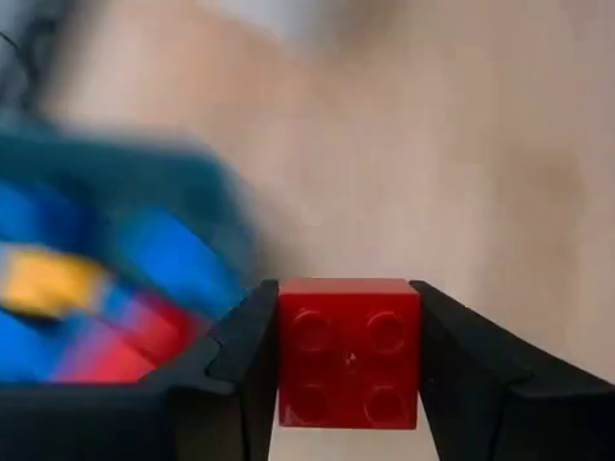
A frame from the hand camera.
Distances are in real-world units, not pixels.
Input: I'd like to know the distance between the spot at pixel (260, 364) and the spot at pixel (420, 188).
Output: 19.4cm
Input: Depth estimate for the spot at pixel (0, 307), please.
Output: 23.4cm
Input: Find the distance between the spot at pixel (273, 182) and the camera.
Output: 26.0cm
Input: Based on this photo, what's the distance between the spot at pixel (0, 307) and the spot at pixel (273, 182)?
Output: 17.4cm
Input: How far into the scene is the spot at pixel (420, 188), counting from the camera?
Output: 24.4cm
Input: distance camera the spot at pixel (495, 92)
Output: 25.2cm
